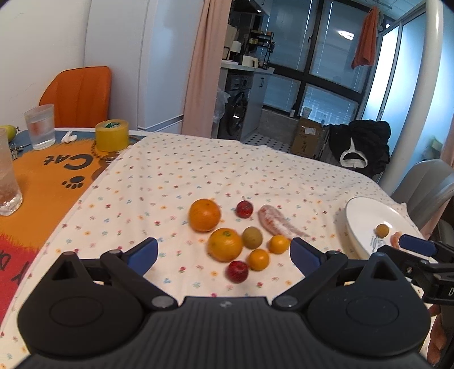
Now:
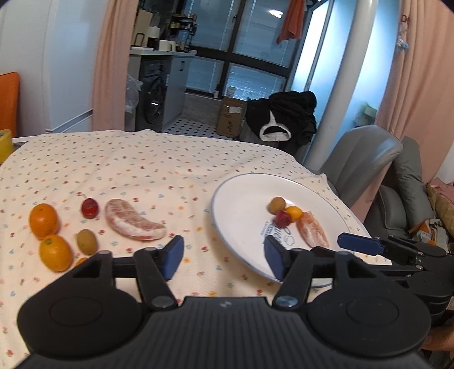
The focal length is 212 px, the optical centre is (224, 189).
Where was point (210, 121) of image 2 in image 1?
[284, 140]
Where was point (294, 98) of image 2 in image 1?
[372, 128]
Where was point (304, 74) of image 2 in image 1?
[376, 102]
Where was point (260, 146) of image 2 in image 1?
[355, 173]
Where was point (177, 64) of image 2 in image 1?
[257, 80]
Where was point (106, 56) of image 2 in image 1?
[199, 65]
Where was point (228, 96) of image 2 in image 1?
[304, 116]
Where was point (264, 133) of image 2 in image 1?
[344, 159]
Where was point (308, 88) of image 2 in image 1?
[381, 117]
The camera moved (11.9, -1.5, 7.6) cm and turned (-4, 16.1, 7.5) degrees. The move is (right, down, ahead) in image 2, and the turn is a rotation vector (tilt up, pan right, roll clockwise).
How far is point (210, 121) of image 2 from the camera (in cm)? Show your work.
Match in image 1: (284, 140)
Lens distortion: small
With the camera's turn undone = (284, 140) rotated by (4, -16.1, -7.5) degrees = (216, 123)
Parallax in x = 216 − 210 = 6 px, too small to triangulate
Estimated depth ≈ 267.8 cm
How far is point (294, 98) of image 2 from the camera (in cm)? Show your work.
Match in image 1: (372, 128)
Lens distortion: too large to triangulate
Estimated depth ≈ 113.6 cm
